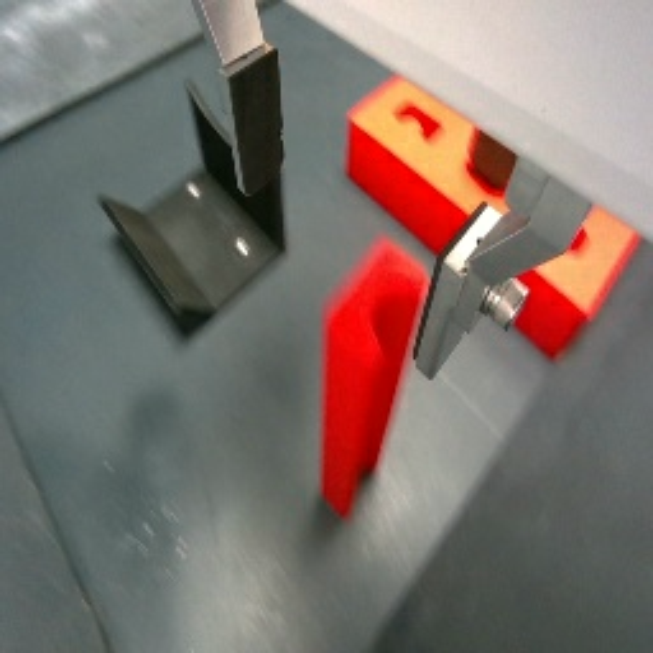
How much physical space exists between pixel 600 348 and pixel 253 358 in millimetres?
255

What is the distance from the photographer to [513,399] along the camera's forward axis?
298mm

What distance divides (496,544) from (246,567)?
0.488 ft

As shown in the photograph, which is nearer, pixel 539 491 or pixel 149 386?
pixel 539 491

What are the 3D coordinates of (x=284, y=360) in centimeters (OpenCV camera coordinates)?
(-2.7, 2.0, 31.1)

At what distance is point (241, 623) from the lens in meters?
0.234

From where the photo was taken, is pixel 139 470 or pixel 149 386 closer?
pixel 139 470

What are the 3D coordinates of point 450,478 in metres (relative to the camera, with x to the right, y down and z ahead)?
(0.090, 0.078, 0.272)

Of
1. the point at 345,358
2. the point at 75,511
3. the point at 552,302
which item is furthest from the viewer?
the point at 552,302

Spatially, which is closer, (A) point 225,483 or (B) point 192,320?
(A) point 225,483

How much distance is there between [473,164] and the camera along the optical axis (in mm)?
326

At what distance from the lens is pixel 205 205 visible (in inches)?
14.66

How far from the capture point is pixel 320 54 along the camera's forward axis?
0.501 m

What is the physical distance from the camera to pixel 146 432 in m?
0.284

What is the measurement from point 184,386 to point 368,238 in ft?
0.612

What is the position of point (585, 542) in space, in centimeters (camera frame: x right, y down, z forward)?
(13.2, 8.0, 19.5)

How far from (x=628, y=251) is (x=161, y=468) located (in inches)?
14.82

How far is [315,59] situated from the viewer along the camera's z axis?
1.628 feet

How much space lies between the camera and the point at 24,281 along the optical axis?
342 mm

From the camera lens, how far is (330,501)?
10.11 inches

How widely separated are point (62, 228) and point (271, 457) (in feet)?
0.871

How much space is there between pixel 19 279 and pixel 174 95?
0.750ft

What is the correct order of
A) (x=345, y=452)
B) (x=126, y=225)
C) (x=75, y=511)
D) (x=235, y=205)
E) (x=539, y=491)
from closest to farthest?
(x=345, y=452) < (x=539, y=491) < (x=75, y=511) < (x=126, y=225) < (x=235, y=205)
